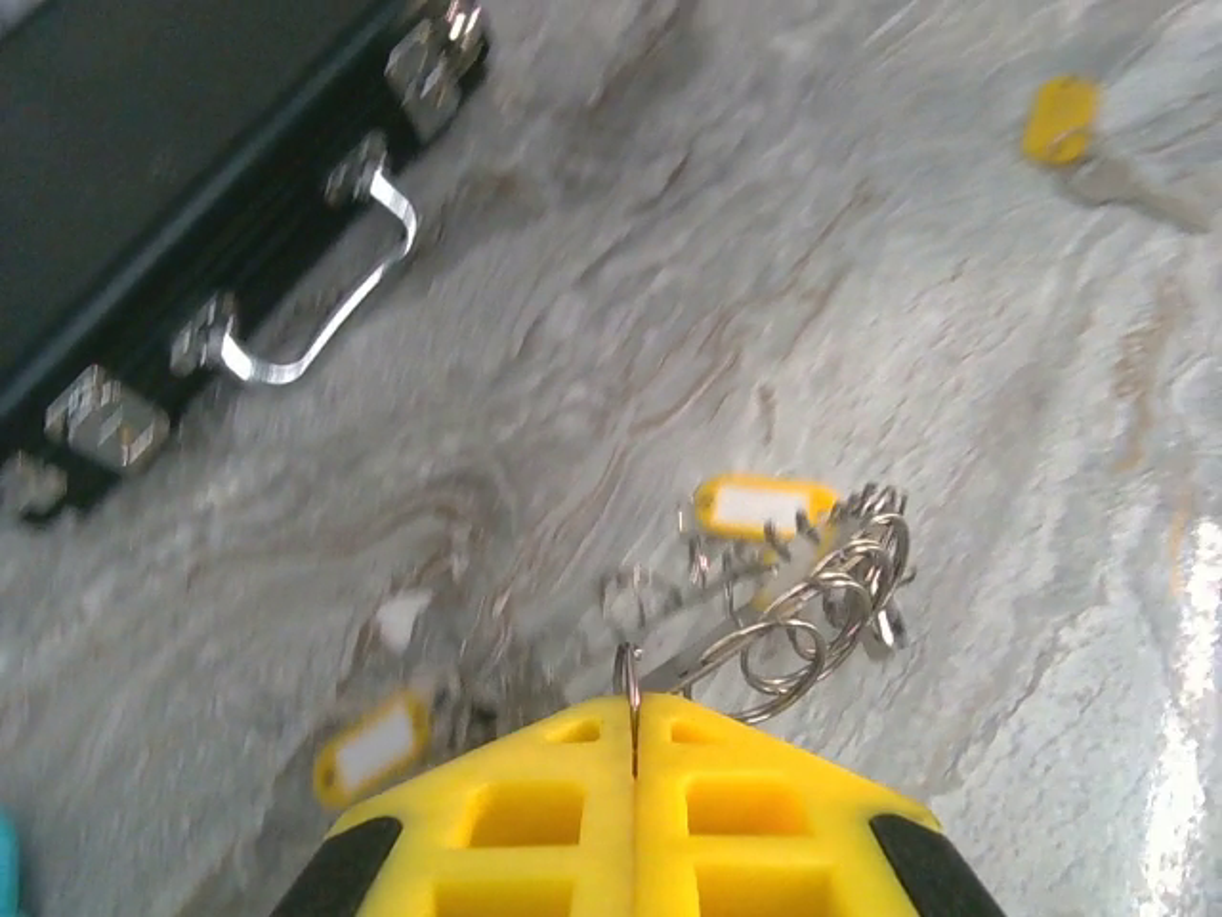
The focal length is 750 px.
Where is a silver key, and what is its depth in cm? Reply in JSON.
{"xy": [1104, 180], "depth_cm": 28.1}
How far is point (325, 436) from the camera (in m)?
0.303
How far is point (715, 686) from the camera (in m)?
0.233
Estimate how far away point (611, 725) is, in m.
0.082
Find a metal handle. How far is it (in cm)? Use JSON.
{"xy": [210, 342], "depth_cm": 29.9}
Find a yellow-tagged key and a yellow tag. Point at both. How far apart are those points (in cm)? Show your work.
Yellow-tagged key: pixel (736, 505), depth: about 25.5 cm
Yellow tag: pixel (1062, 115), depth: about 29.7 cm
Gap in the image plane: about 20.6 cm
Depth gap = 29.7 - 25.5 = 4.2 cm
Total distance = sqrt(gap in the image plane^2 + depth gap^2) = sqrt(20.6^2 + 4.2^2) = 21.0 cm
